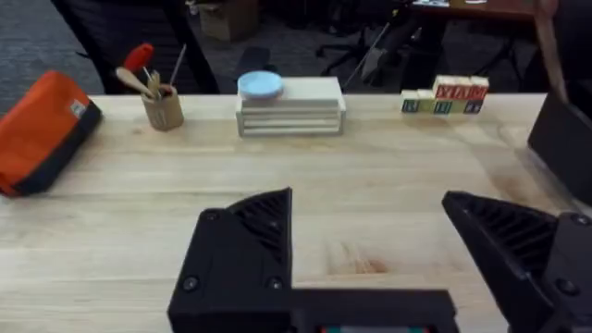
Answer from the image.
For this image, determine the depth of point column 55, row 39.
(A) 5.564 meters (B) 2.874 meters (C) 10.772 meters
(B) 2.874 meters
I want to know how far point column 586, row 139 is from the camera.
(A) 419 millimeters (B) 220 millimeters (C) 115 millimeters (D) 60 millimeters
(A) 419 millimeters
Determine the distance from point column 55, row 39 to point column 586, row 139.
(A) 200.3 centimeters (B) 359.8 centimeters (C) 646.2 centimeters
(B) 359.8 centimeters
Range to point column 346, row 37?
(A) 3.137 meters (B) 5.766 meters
(A) 3.137 meters
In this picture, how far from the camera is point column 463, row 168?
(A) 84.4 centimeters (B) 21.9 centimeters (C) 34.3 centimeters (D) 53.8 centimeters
(D) 53.8 centimeters
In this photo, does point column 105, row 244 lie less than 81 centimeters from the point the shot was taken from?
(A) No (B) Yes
(B) Yes
